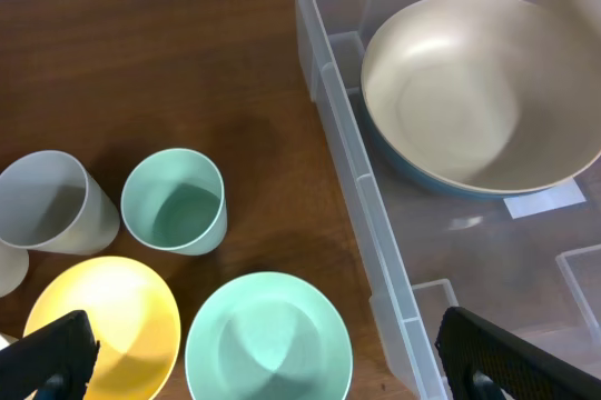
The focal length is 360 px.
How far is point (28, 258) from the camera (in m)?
0.333
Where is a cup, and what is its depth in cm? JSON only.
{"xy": [174, 210], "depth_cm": 33.8}
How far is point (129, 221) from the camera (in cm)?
26.1
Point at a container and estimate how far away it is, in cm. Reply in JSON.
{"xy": [433, 238], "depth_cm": 32.8}
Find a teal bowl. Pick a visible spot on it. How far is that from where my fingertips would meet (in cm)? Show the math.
Where the fingertips would meet: at (266, 328), depth ≈ 9.5 cm
Teal bowl: at (267, 348), depth ≈ 30.2 cm
Forward = object depth - fingertip depth = 30.2 - 9.5 = 20.7 cm
Right of the fingertips ≈ -0.1 cm
Down from the fingertips ≈ 9.0 cm
Straight-line distance = sqrt(forward^2 + right^2 + down^2) = sqrt(20.7^2 + (-0.1)^2 + 9.0^2) = 22.6 cm
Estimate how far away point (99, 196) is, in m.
0.294
